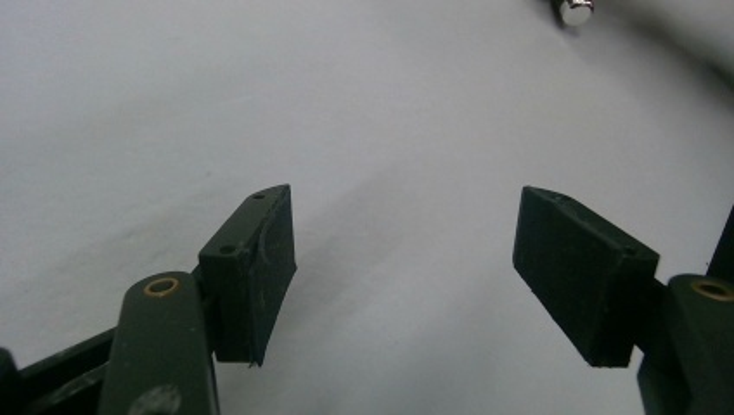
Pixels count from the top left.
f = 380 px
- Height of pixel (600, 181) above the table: 0.00 metres
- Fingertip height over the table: 0.04 metres
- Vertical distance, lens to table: 0.13 metres
